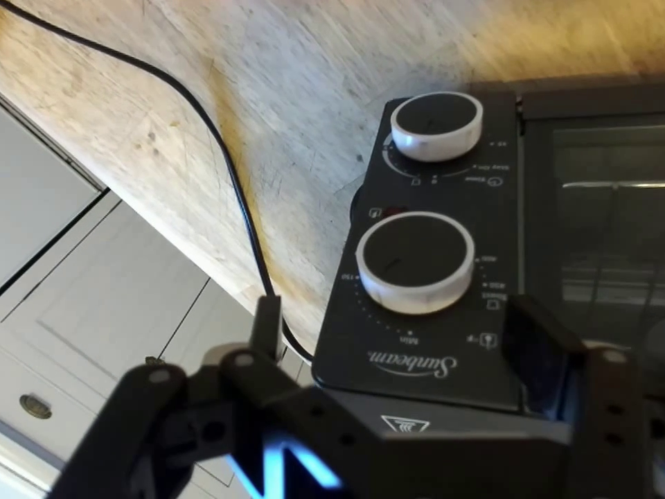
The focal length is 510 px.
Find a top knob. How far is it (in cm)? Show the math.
Pixel: (438, 118)
Opposite edges: (391, 126), (481, 126)
Size in pixels = 481 - 391 = 90 px
Real size ≈ 4.0 cm
Distance = focal length · real size / size in pixels = 510 · 4.0 / 90 = 22.7 cm
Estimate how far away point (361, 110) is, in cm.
32.9
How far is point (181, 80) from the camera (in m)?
0.356
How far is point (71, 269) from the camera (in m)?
1.342
